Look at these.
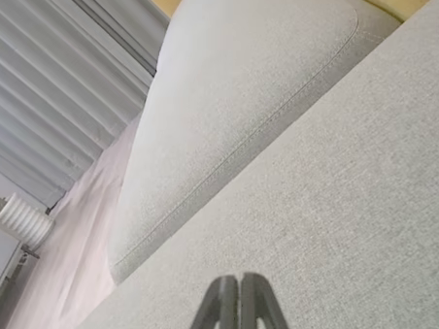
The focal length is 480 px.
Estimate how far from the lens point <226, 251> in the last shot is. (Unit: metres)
0.35 metres
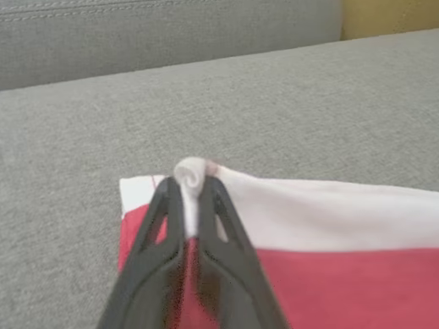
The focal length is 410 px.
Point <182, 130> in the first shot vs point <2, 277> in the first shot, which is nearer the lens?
Point <182, 130> in the first shot
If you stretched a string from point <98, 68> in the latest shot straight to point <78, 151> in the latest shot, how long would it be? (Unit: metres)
0.19 metres
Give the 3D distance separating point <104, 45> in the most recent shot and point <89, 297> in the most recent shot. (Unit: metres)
0.26 metres
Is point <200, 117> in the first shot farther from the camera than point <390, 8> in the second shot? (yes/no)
Yes
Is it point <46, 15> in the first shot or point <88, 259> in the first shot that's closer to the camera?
Point <88, 259> in the first shot
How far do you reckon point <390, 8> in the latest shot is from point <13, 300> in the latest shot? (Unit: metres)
0.53 metres
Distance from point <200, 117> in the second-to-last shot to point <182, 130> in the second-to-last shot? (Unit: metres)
0.04 metres
